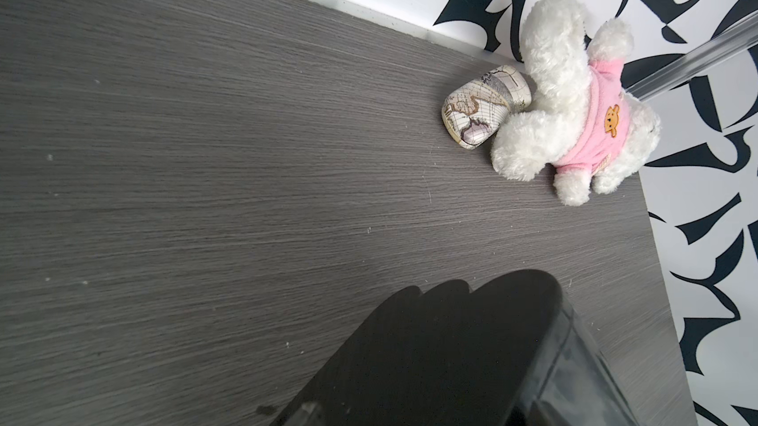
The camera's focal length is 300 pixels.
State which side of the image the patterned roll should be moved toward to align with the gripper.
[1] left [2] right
1
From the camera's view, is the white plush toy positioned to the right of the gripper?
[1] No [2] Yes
2
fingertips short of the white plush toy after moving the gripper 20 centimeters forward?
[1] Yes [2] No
1
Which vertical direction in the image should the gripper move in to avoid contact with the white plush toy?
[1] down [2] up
1
